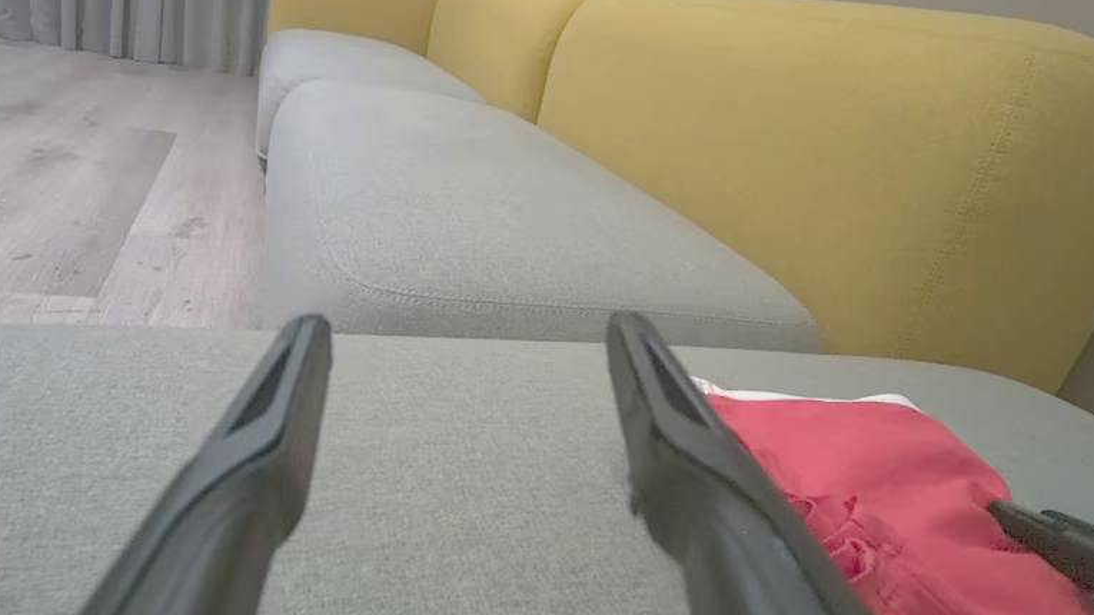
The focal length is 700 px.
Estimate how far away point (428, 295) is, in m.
0.616
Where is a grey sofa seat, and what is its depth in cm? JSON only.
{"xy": [454, 229], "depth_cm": 69.9}
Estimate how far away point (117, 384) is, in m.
0.329
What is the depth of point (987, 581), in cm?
22.5
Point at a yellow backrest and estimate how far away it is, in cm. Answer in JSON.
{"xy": [917, 153], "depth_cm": 72.8}
